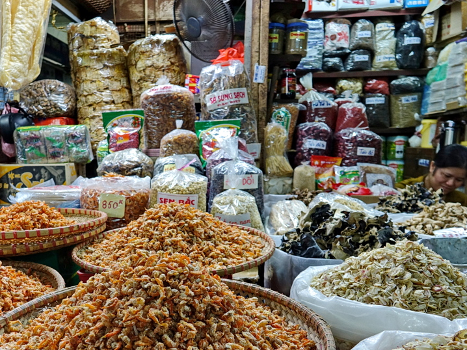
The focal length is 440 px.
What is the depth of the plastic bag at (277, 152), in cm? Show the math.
Opposite edges: (275, 122), (279, 177)
True size ~ 23.4 cm
Apparent size = sqrt((279 - 275)**2 + (177 - 122)**2) = 55 px
Distance = focal length * true size / apparent size = 440 * 23.4 / 55 = 187.2 cm
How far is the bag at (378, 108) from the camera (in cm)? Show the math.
Opposite edges: (376, 93), (376, 127)
True size ~ 17.9 cm
Apparent size = 127 - 93 = 34 px
Distance = focal length * true size / apparent size = 440 * 17.9 / 34 = 231.6 cm
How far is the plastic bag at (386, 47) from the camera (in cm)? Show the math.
Opposite edges: (384, 19), (384, 69)
True size ~ 23.9 cm
Apparent size = 69 - 19 = 50 px
Distance = focal length * true size / apparent size = 440 * 23.9 / 50 = 210.3 cm
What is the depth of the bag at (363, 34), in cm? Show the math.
Opposite edges: (361, 18), (361, 49)
True size ~ 14.6 cm
Apparent size = 49 - 18 = 31 px
Distance = focal length * true size / apparent size = 440 * 14.6 / 31 = 207.2 cm
